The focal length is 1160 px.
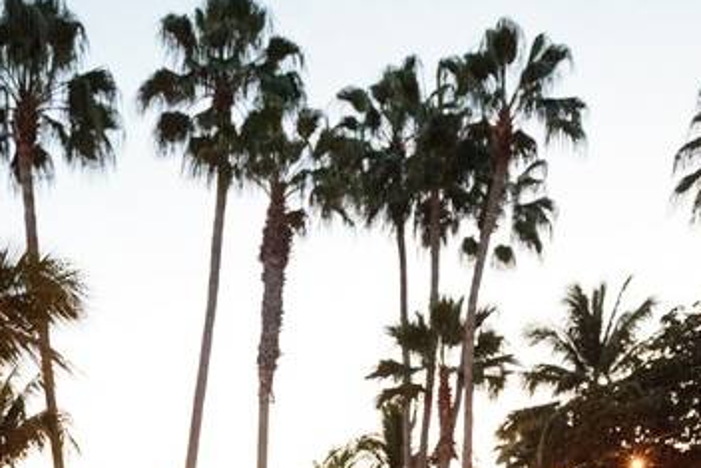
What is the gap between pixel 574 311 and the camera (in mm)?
30414

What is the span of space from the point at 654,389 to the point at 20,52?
14512 mm

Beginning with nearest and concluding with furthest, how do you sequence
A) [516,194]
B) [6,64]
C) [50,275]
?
[50,275]
[6,64]
[516,194]

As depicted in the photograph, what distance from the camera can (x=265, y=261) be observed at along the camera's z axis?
26600mm

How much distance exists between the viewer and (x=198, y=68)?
25.2 metres

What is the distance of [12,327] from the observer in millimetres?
11320

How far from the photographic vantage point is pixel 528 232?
27261 millimetres

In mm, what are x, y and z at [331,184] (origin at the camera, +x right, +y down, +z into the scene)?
(-448, -1161, 27000)

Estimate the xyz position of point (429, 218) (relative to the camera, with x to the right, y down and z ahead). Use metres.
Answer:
(1.91, -0.39, 28.45)

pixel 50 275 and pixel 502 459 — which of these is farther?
pixel 502 459

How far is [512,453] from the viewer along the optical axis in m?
33.0

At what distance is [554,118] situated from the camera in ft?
82.0

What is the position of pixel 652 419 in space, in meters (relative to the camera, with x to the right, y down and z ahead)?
(6.06, 3.74, 23.87)

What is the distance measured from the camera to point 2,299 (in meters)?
11.3

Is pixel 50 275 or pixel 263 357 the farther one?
pixel 263 357

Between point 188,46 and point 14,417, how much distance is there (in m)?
8.96

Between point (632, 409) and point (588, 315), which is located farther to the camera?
point (588, 315)

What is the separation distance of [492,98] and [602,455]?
25.6ft

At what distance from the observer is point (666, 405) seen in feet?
78.1

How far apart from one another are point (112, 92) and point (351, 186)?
6509 millimetres

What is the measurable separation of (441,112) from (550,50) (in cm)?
298

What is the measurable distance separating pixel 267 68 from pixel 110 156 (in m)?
4.12

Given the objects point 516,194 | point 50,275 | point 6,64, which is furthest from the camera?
point 516,194
